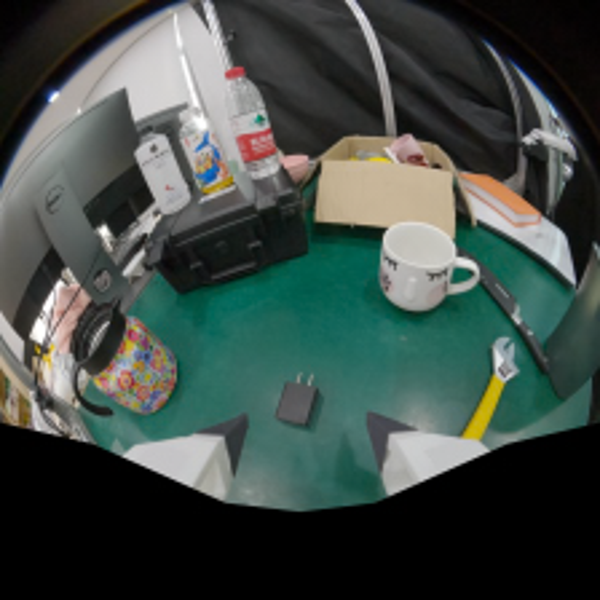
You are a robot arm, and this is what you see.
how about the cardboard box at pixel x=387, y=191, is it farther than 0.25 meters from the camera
Yes

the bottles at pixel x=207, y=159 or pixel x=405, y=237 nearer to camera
Pixel x=405, y=237

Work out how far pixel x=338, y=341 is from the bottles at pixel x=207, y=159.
0.356 meters

